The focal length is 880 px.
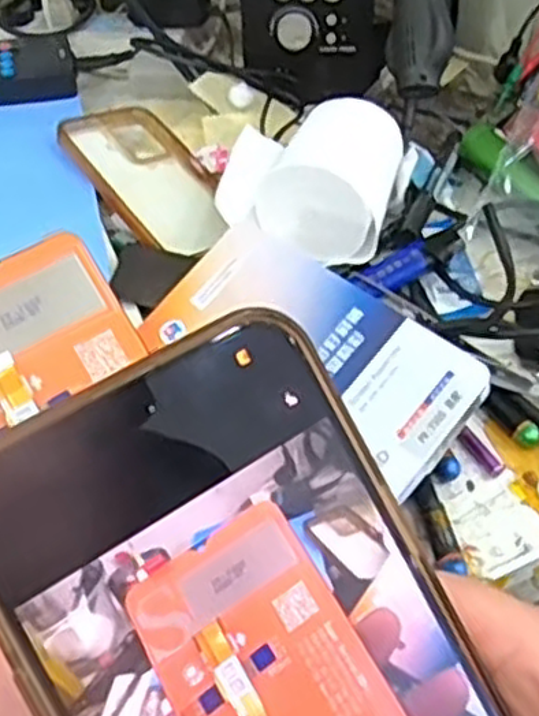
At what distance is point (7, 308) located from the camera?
30.6 centimetres

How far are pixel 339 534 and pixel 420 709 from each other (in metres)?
0.040

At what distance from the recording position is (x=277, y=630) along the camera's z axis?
179 mm

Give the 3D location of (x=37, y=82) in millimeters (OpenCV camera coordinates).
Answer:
(-188, -224, 709)

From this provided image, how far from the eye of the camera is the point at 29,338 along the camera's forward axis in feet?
1.003

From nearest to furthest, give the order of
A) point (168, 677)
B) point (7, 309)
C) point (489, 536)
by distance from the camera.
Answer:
point (168, 677), point (7, 309), point (489, 536)

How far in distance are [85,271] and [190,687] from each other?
178 mm

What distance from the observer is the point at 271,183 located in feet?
1.843

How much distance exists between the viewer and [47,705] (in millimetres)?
163

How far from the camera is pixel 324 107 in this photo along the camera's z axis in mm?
613

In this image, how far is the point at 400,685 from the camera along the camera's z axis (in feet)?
0.610

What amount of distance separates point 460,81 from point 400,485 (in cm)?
44.1

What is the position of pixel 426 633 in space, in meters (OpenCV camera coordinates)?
(0.033, 0.058, 0.189)

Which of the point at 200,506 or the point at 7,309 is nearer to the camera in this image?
the point at 200,506

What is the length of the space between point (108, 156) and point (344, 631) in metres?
0.528

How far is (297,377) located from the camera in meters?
0.186

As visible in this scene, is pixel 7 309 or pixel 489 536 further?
pixel 489 536

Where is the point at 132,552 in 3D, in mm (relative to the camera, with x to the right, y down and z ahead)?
(-26, 37, 171)

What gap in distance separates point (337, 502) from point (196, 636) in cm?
3.9

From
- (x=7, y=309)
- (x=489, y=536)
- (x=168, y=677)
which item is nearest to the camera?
(x=168, y=677)

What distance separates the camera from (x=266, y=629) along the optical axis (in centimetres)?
17.8

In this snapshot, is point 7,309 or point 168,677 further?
point 7,309
